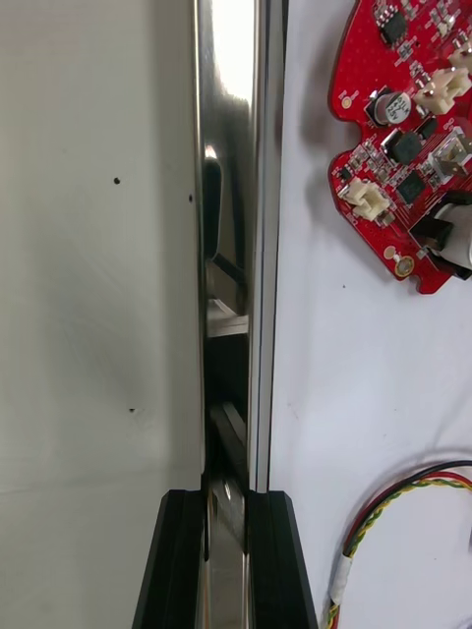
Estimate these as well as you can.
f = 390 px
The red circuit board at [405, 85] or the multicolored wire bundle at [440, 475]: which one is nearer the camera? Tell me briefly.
Looks like the red circuit board.
